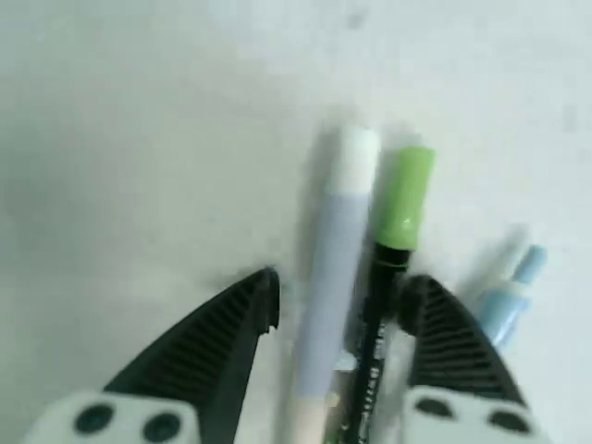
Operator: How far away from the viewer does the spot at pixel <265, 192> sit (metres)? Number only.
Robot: 0.118
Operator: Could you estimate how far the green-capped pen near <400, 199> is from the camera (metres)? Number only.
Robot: 0.114
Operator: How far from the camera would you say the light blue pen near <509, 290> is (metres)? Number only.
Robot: 0.122
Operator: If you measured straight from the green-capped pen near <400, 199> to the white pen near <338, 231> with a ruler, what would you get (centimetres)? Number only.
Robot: 1.9
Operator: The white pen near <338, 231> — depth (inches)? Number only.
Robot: 4.5
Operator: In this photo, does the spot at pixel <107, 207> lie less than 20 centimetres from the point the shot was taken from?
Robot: yes
